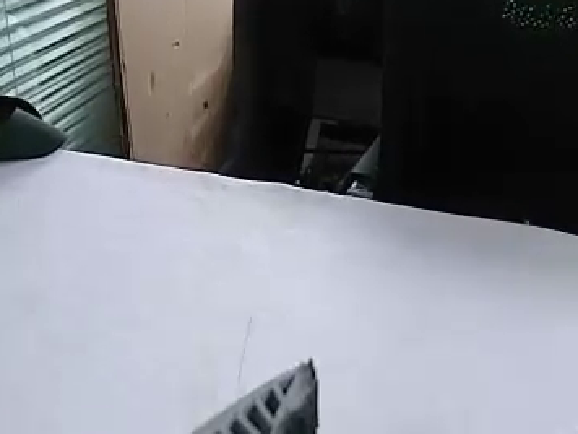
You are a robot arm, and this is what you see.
In terms of distance to the camera, between the point at (60, 181) and the point at (166, 402) the larger belongs to the point at (60, 181).
The distance of the point at (283, 98) from the point at (345, 69) is about 21.3 centimeters.
Between the point at (60, 181) and the point at (249, 425), the distance is 48.8 centimeters.
